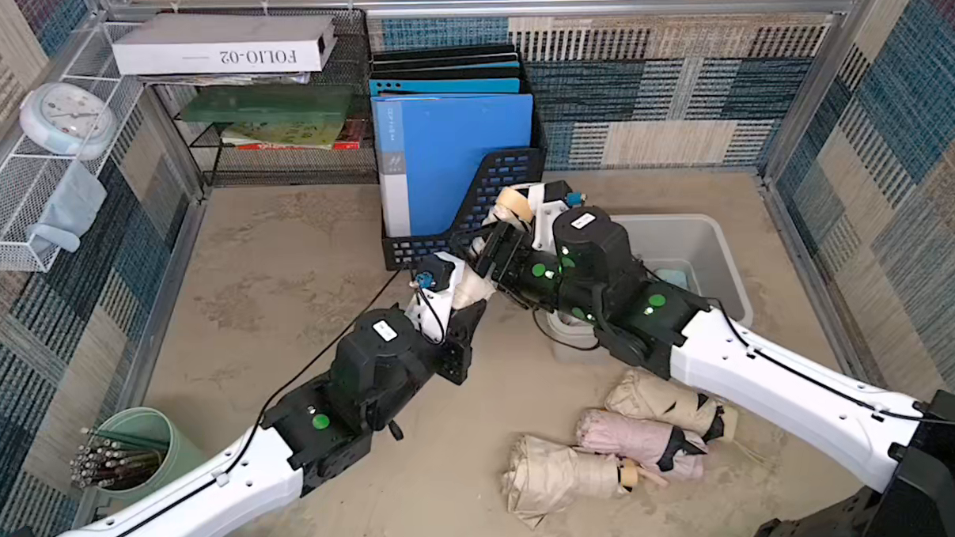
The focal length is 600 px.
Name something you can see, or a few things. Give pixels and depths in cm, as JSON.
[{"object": "beige umbrella front", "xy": [540, 477], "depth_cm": 79.6}, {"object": "black wire shelf", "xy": [244, 130], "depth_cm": 102.6}, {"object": "blue clip file folder", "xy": [431, 149], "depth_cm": 94.2}, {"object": "teal file folder", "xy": [384, 85], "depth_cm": 94.1}, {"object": "white folio box", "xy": [168, 39], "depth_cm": 82.3}, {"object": "beige umbrella", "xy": [636, 391], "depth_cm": 87.5}]
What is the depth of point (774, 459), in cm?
87.3
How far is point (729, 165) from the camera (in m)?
1.264
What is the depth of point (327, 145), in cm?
98.6
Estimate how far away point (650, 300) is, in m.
0.579
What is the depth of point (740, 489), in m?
0.848
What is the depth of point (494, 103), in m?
0.915
